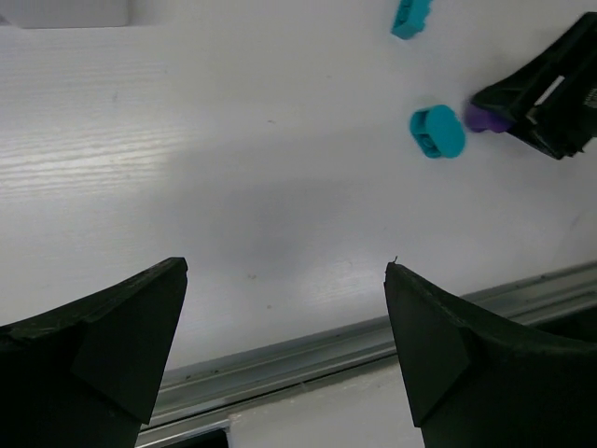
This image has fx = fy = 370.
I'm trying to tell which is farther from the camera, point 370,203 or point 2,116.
point 370,203
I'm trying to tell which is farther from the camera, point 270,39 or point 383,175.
point 383,175
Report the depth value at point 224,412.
0.405 meters
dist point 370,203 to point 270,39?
0.200 meters
